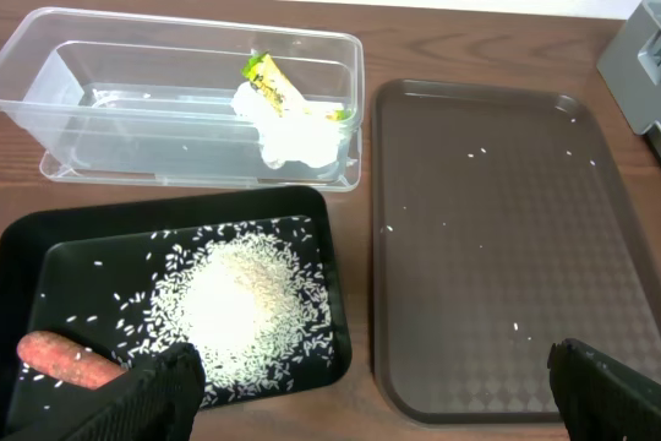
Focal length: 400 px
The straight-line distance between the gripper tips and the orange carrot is 33.5 cm.
